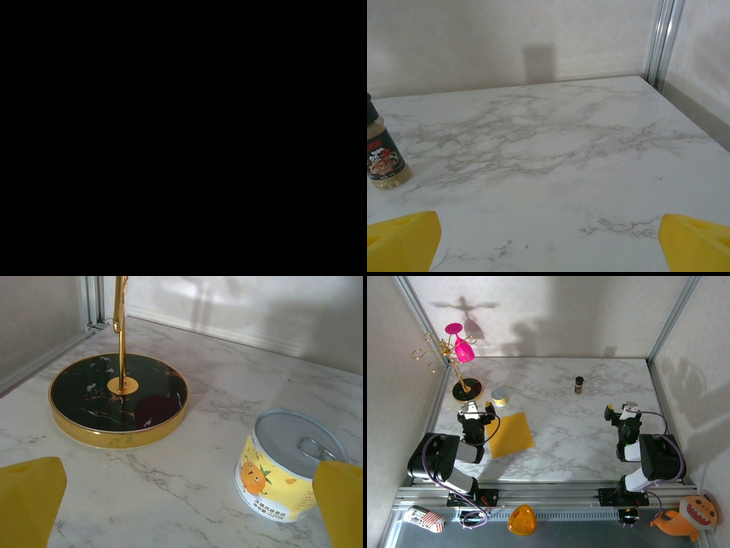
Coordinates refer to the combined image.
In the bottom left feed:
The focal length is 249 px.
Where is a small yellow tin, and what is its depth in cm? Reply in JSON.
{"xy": [289, 475], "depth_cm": 17.3}
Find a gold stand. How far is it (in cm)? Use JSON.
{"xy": [119, 399], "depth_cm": 26.7}
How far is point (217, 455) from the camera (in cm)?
25.3
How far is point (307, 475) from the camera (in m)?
0.171
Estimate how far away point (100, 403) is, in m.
0.259
